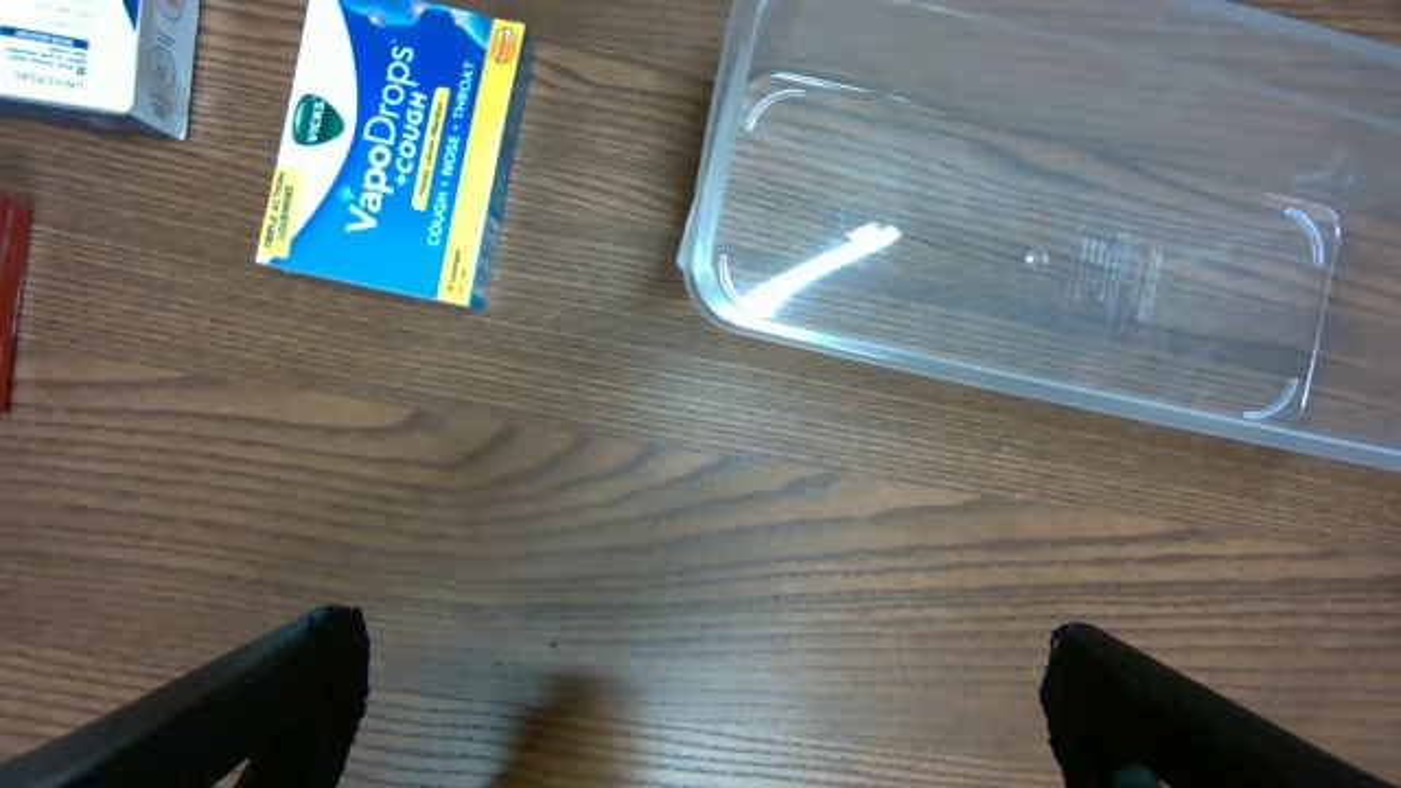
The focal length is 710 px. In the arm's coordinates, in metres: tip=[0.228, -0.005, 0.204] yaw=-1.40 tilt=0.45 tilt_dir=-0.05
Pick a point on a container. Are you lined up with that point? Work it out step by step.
Container: at (1047, 200)
Spot straight below the gripper: (647, 464)
Offset right in the image ~ 0.180 m
Offset up in the image ~ 0.120 m
Image right, in the arm's axes = (cos(yaw), sin(yaw)) = (cos(-1.40), sin(-1.40)) = (0.170, -0.985)
Image up, in the arm's axes = (-sin(yaw), cos(yaw)) = (0.985, 0.170)
Move = offset right * image right + offset up * image up = 0.180 * (0.170, -0.985) + 0.120 * (0.985, 0.170) = (0.149, -0.157) m
Goal = tip + move = (0.228, -0.005) + (0.149, -0.157) = (0.377, -0.162) m
Distance to move = sqrt(0.149**2 + (-0.157)**2) = 0.216 m
Lined up (within 0.02 m)? 0.216 >= 0.02, so no
